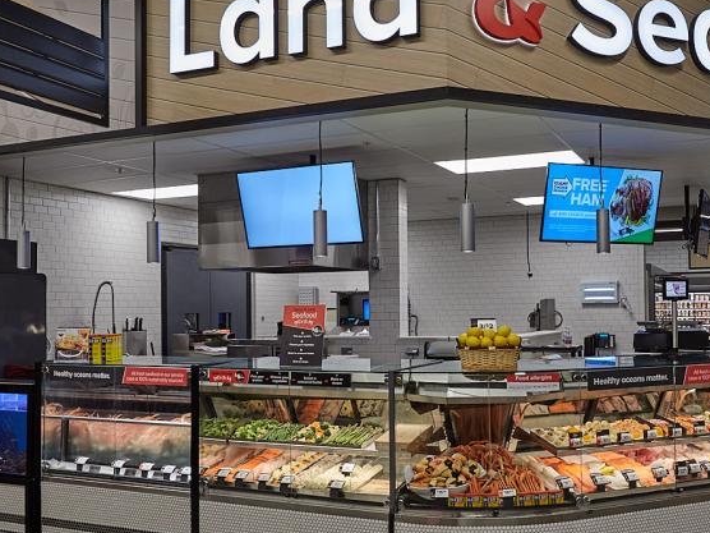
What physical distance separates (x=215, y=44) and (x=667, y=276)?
7.38 meters

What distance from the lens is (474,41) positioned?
191 inches

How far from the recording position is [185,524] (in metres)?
4.33

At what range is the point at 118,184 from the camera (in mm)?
8356

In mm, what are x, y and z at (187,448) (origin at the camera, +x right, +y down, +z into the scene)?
(-988, 1080, 4533)

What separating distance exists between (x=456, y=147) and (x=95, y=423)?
376 centimetres

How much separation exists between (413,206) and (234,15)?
16.9 feet

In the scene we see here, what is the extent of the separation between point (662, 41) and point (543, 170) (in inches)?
102

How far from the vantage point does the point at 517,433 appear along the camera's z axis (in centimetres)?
409

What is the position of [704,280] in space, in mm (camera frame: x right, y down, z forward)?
(5120, 199, 10636)

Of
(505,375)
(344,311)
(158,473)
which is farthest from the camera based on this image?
(344,311)

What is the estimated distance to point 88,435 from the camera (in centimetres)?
489

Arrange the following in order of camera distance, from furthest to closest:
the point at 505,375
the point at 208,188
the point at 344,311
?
1. the point at 344,311
2. the point at 208,188
3. the point at 505,375

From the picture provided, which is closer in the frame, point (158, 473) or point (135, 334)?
point (158, 473)

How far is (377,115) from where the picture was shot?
18.4 ft

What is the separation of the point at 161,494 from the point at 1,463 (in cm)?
135

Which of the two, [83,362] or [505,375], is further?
[83,362]

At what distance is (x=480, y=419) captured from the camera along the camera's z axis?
4.09 meters

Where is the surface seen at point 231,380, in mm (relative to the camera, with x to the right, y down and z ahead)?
(-698, 654, 4373)

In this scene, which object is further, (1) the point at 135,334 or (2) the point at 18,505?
(1) the point at 135,334

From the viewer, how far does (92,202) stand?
8.80 meters

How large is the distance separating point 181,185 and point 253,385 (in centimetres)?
463

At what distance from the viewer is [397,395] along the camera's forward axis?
12.8 ft
